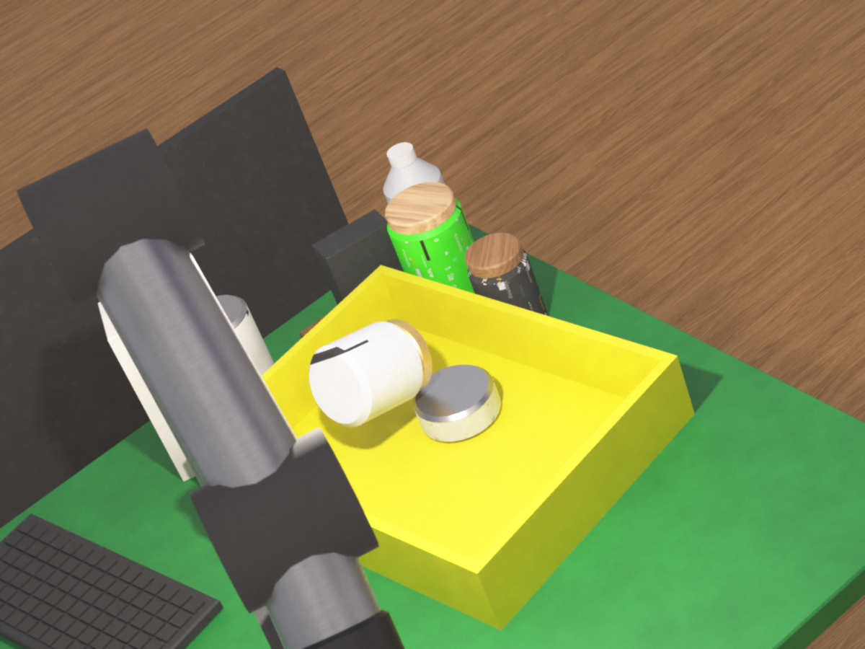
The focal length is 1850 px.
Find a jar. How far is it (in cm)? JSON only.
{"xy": [430, 234], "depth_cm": 195.1}
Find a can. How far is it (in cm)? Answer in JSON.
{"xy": [457, 403], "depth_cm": 183.9}
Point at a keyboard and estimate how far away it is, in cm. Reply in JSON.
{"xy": [90, 595], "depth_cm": 181.8}
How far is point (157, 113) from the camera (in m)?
4.337
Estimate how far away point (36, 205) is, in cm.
105.5
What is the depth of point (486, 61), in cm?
405.2
